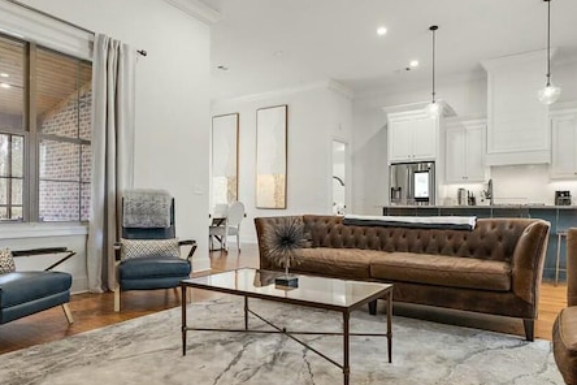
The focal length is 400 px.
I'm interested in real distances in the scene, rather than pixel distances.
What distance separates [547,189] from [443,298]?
5.11 meters

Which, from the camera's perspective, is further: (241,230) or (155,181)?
(241,230)

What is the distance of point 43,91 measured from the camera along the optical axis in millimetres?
4067

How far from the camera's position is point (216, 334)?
274 cm

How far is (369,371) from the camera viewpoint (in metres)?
2.12

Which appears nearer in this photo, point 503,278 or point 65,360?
point 65,360

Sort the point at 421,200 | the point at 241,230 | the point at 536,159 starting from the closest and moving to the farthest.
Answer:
the point at 536,159 < the point at 421,200 < the point at 241,230

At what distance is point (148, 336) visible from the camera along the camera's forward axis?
2.75m

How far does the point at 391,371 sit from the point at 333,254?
155 centimetres

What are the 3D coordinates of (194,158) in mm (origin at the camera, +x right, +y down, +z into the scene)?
(-1227, -447, 5270)

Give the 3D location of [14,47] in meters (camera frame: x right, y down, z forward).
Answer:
(-2.56, -1.36, 3.86)

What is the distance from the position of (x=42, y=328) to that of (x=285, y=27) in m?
4.83

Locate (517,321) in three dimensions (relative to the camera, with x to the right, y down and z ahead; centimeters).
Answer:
(186, 105, 313)

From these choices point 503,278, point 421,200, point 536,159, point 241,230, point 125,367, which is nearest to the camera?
point 125,367

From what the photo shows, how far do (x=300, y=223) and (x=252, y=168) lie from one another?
5401 millimetres

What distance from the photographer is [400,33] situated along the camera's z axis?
19.6 ft

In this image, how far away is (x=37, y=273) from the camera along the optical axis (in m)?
2.80

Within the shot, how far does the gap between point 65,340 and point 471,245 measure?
3.18 m

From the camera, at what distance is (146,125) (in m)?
4.69

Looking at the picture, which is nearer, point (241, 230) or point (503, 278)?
point (503, 278)

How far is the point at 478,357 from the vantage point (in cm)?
233

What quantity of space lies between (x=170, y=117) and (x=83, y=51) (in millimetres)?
1147

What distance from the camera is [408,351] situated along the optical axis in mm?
2409
